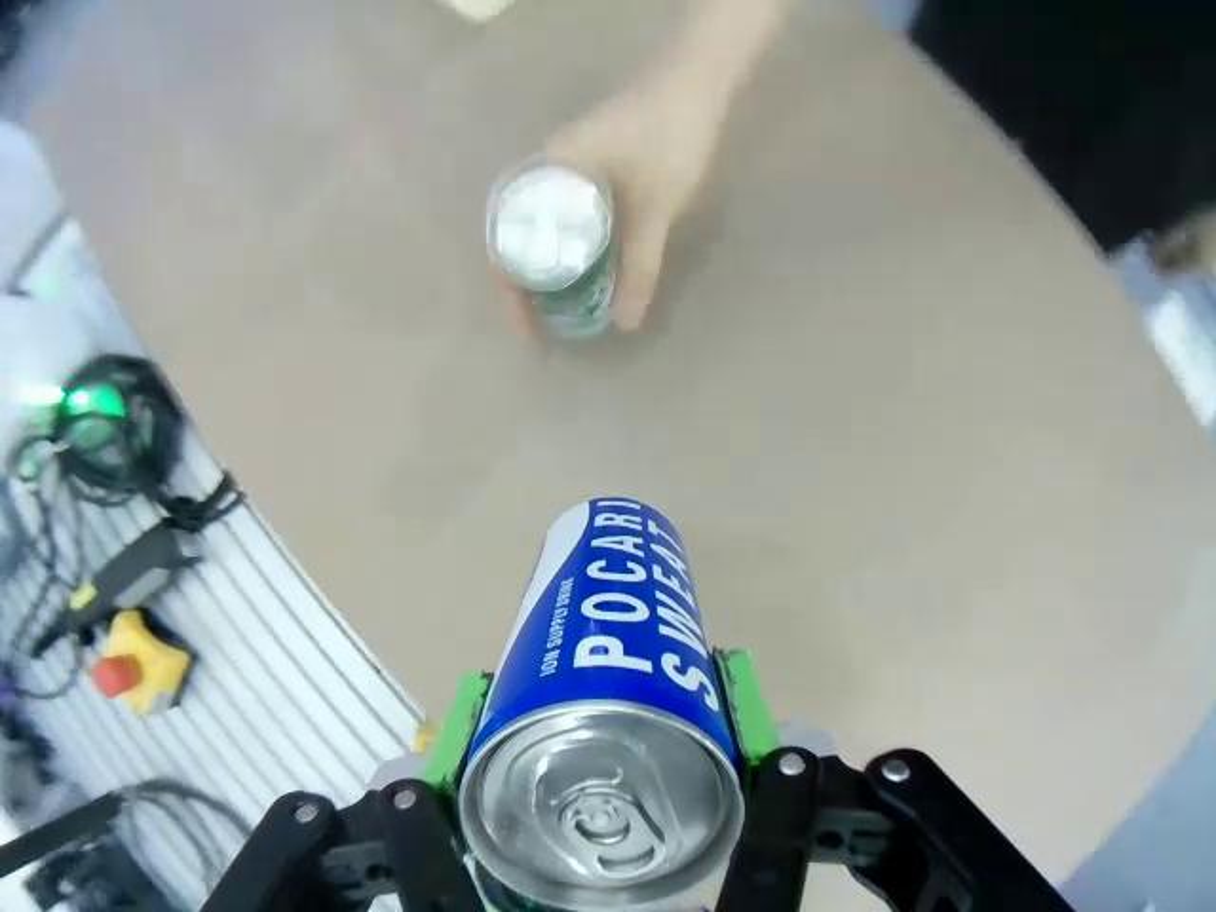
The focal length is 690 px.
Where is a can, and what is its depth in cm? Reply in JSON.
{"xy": [601, 797], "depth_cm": 11.6}
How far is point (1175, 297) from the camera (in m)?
0.351
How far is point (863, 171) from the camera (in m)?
0.396
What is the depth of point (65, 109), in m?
0.560
